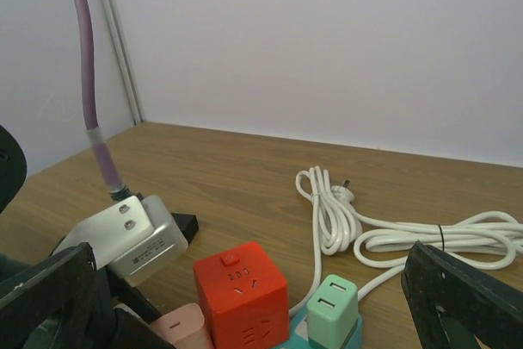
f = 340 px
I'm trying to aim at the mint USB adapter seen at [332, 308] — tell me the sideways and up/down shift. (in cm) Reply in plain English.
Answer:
It needs 5.9 centimeters right and 13.6 centimeters down.
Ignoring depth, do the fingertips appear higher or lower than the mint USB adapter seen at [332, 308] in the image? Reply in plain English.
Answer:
In the image, the fingertips appear higher than the mint USB adapter seen at [332, 308].
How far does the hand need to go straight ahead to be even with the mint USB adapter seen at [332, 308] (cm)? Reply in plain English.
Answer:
9.4 centimeters from the fingertips.
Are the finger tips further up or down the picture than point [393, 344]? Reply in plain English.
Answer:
In the picture, the finger tips appear further up.
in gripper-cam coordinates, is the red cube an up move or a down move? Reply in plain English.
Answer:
It's down.
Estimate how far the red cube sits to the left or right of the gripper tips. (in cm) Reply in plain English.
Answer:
0.6 centimeters left.
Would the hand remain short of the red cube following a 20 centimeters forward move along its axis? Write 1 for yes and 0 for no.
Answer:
0
